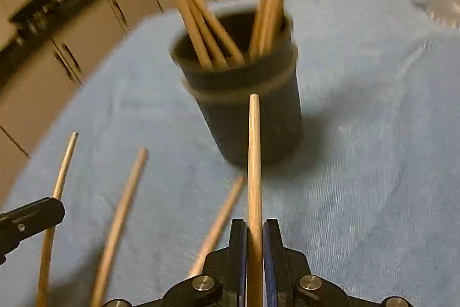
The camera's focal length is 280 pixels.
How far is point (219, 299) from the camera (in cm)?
7.3
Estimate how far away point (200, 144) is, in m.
0.254
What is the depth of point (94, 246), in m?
0.209
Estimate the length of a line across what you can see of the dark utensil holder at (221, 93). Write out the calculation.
Physical span ~ 6.8 cm
Opposite edges: (201, 110), (295, 67)
Apparent span = sqrt((295 - 201)**2 + (110 - 67)**2) = 103 px
